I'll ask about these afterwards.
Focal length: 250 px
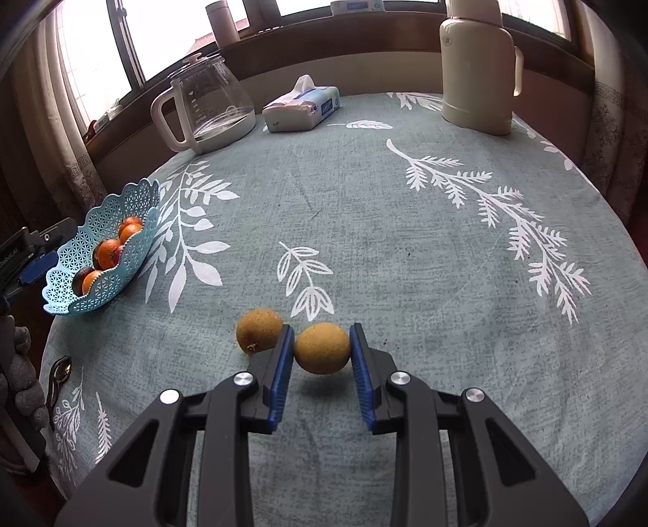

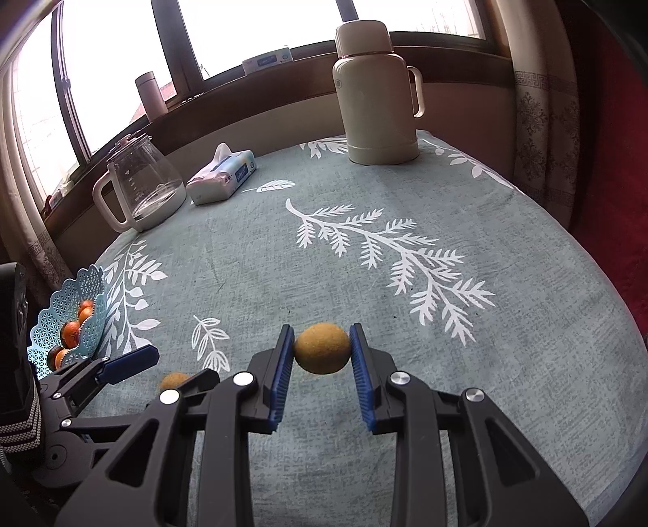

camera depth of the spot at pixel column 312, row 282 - 21.1 cm
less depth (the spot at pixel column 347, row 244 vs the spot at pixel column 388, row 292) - the spot at pixel column 388, row 292
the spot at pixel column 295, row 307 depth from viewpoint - 19.6 cm
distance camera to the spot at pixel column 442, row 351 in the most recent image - 13.8 cm
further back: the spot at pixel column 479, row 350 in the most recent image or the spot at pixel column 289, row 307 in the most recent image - the spot at pixel column 289, row 307 in the most recent image
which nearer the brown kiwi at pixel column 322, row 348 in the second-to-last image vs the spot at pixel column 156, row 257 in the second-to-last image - the brown kiwi at pixel column 322, row 348 in the second-to-last image
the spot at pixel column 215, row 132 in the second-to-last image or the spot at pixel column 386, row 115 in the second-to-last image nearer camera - the spot at pixel column 386, row 115 in the second-to-last image
